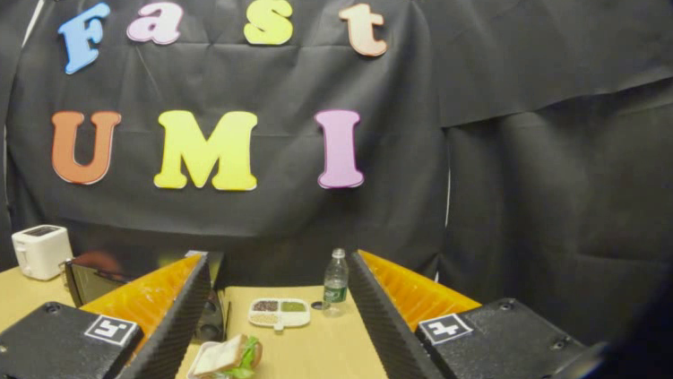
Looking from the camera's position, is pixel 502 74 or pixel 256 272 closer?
pixel 502 74

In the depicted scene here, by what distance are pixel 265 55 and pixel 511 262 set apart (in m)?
1.202

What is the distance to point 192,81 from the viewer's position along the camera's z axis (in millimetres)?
899

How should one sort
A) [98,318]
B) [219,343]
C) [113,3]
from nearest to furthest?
[98,318] → [219,343] → [113,3]

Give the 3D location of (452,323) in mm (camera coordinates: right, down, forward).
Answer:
(42, 53, 84)

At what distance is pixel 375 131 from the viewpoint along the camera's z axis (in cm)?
105.1

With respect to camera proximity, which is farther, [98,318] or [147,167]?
[147,167]

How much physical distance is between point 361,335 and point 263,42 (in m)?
1.165

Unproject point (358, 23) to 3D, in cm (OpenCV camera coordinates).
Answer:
(12.4, -77.4, 103.0)

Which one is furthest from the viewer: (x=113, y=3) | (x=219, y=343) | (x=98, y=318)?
(x=113, y=3)

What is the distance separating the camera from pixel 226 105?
0.948 meters

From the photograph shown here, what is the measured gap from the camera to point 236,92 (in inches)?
37.51

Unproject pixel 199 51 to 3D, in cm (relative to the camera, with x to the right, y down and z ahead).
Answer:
(-51.4, -59.6, 89.6)

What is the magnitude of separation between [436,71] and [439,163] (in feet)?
1.422

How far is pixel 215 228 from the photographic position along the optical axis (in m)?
0.941

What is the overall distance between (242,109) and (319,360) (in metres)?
0.926

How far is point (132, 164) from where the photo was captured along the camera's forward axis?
83.3 cm

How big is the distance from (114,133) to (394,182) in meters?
1.072

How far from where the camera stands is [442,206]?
43.42 inches

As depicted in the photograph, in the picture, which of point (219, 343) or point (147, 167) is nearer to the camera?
point (219, 343)

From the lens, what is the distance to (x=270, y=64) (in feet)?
3.196

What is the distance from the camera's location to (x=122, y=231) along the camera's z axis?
0.829 m

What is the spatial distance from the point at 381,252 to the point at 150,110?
3.478 feet
